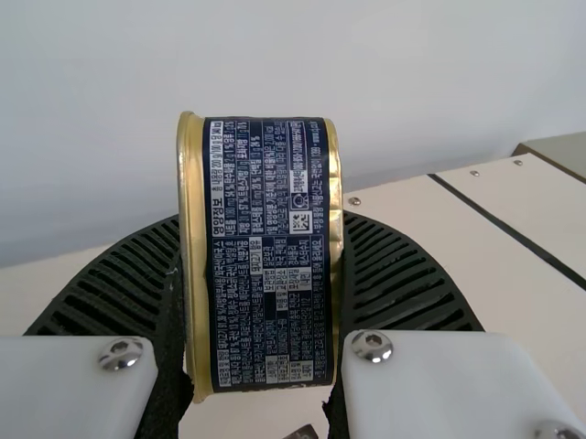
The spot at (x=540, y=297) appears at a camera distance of 0.35 m.
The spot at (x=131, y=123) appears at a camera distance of 0.29 m.
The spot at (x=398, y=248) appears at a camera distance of 0.11 m.
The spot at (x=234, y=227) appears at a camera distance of 0.10 m.
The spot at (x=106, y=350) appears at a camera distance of 0.07 m.
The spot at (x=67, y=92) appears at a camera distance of 0.25 m.
